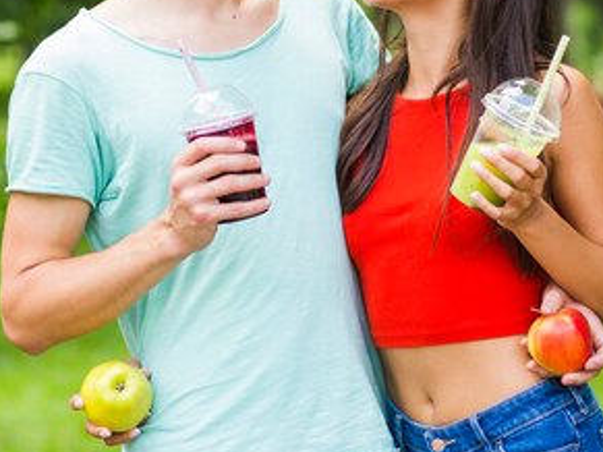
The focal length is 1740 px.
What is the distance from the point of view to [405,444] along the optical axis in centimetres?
308

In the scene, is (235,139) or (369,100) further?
(369,100)

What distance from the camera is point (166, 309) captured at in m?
2.90

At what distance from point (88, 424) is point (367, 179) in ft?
2.08

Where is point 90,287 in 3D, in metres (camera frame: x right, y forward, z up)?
(-0.33, 2.71, -0.09)

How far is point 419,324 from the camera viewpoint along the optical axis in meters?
3.01

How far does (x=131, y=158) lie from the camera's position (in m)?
2.83

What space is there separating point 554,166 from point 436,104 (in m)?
0.25

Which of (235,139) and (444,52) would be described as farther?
(444,52)

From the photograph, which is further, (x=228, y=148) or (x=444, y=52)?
(x=444, y=52)

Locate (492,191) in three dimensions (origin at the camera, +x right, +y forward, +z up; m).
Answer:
(0.30, 2.75, 0.05)

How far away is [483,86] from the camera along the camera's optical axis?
301cm

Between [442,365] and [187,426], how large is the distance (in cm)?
47

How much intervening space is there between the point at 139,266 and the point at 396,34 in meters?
1.05

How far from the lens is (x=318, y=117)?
119 inches

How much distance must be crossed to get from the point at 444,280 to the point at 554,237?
0.24m

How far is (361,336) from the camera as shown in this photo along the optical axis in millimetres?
3030

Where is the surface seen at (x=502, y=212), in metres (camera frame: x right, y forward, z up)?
(0.32, 2.76, 0.02)

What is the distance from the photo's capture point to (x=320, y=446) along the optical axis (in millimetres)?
2881

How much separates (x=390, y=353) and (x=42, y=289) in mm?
672

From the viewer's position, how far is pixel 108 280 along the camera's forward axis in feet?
8.88
